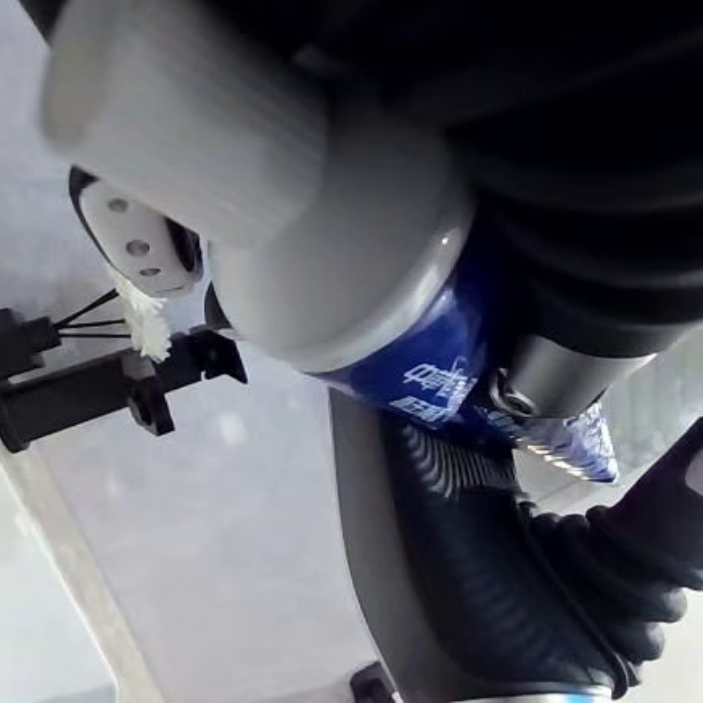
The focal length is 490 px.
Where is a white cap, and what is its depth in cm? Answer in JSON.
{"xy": [161, 100], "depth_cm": 5.1}
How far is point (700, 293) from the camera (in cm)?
6.6
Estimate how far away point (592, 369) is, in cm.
9.1
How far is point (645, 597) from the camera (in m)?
0.145
